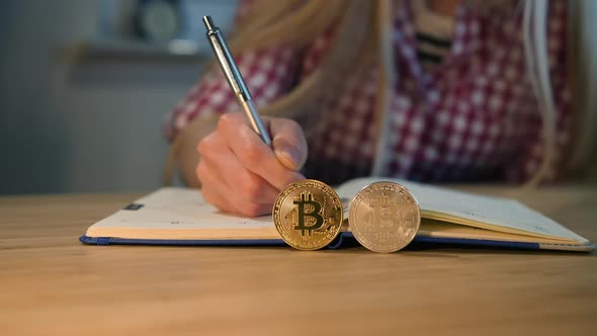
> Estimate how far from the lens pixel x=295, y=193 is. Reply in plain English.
The distance from the camera to pixel x=295, y=193 is 54.2 cm.
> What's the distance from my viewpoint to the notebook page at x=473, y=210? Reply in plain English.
The distance between the lens and the notebook page at x=473, y=210 is 58.0 cm.
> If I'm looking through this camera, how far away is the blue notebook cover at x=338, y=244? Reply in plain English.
The distance from the camera to the blue notebook cover at x=338, y=244 is 54.4 cm.
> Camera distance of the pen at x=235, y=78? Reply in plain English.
From the viewpoint of this photo, the pen at x=235, y=78 is 59.9 cm away.
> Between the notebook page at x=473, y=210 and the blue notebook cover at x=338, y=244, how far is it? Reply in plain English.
A straight line from the blue notebook cover at x=338, y=244 to the notebook page at x=473, y=210 would be 9.2 cm long.
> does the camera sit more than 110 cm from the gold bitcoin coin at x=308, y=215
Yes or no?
no
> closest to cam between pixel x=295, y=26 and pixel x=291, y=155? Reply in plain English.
Between pixel x=295, y=26 and pixel x=291, y=155, the one more in the foreground is pixel x=291, y=155.
